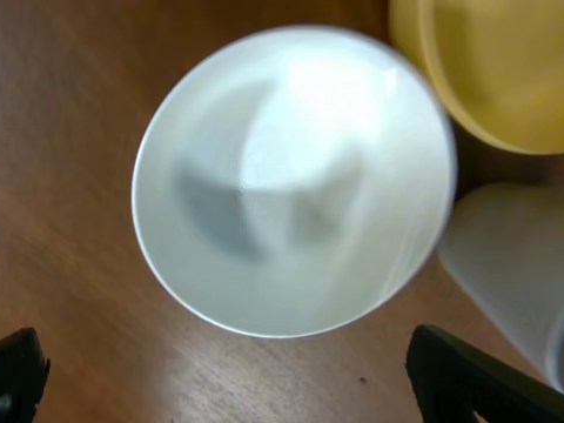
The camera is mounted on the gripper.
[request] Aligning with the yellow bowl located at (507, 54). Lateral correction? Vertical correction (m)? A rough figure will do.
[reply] right 0.13 meters, then up 0.06 meters
